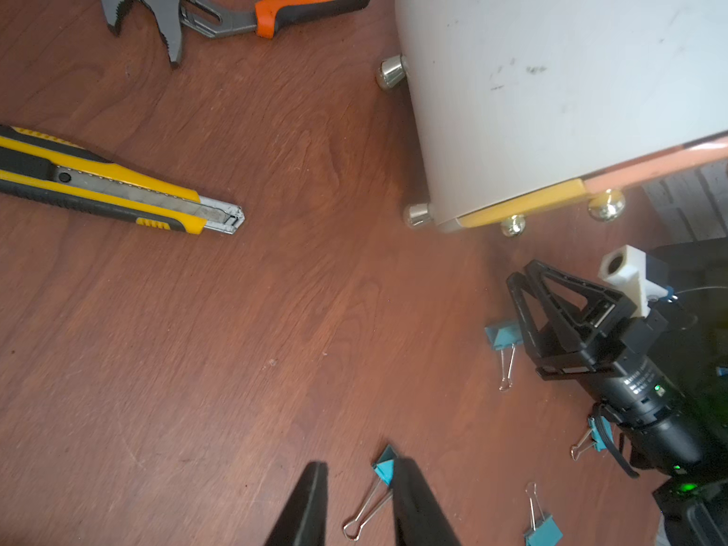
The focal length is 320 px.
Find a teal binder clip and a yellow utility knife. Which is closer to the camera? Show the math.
Teal binder clip: pixel (503, 334), depth: about 37.5 cm
Yellow utility knife: pixel (17, 161), depth: about 17.4 cm
Compare the depths: 17.4 < 37.5
Answer: yellow utility knife
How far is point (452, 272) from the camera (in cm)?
35.0
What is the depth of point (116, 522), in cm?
20.8
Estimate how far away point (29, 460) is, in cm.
18.8
